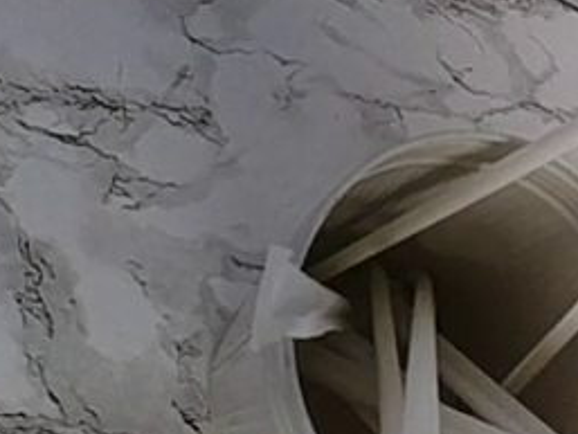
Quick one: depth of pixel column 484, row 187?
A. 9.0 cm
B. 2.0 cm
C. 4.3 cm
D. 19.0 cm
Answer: D.
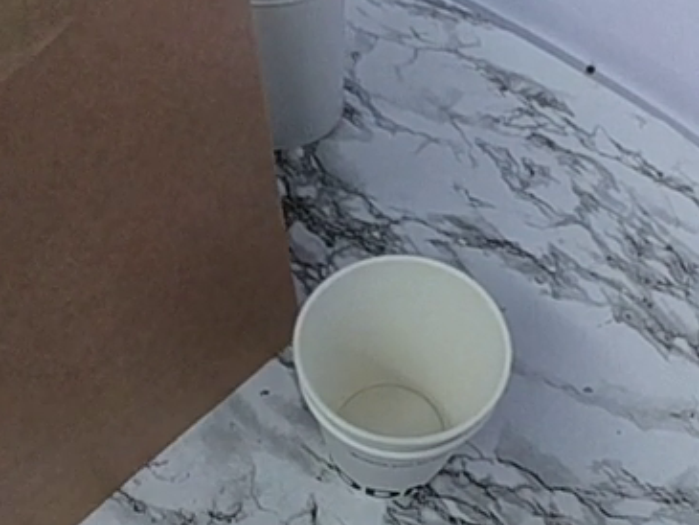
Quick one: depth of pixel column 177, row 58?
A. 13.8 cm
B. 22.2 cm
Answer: B.
